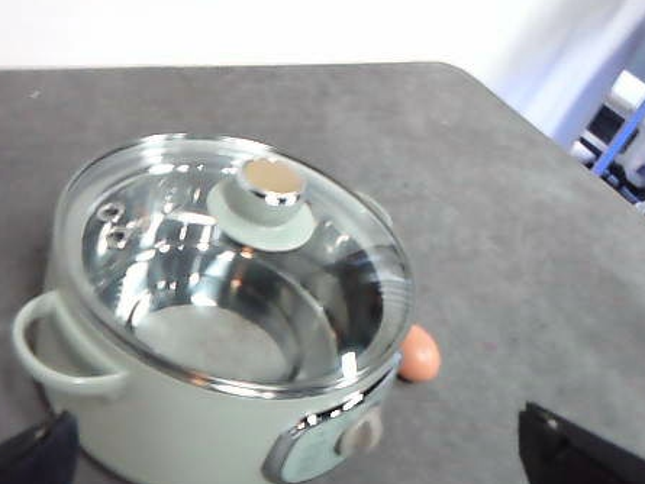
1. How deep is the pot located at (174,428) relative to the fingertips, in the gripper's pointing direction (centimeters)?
20.4 centimeters from the fingertips.
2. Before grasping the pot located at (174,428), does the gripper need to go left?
Yes.
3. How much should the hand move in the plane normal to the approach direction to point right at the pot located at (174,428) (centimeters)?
Shift 7.0 centimeters left and 12.6 centimeters down.
